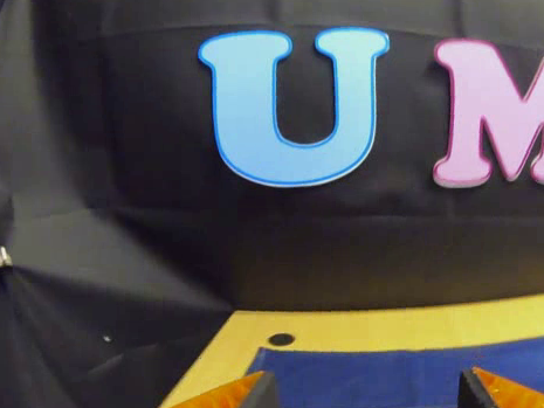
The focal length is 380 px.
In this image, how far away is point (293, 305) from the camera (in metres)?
0.809

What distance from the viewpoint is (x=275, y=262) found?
0.802 meters

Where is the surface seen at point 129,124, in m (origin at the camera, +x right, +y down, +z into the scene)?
(-0.328, -0.196, 0.785)

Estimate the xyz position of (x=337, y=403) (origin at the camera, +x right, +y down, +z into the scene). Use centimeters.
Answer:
(7.6, 32.4, 46.0)

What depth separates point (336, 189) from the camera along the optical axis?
75.2 centimetres

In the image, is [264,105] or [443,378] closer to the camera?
[443,378]

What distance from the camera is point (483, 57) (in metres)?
0.633

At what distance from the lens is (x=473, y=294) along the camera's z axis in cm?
73.5

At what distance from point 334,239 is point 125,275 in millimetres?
463

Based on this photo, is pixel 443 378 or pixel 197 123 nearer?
pixel 443 378

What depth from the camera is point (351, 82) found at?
27.29 inches

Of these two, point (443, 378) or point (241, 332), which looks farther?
point (241, 332)

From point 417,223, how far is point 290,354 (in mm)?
395

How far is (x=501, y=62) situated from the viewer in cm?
62.6

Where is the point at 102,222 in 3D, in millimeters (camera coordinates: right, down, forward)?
(-382, 45, 776)

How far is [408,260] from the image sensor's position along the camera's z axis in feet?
2.460

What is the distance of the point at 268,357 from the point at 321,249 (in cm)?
28.3

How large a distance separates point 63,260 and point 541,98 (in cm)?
106.5

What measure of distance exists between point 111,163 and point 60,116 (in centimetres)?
20.0

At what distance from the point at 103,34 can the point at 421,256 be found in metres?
0.952

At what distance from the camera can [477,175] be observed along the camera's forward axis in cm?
67.1
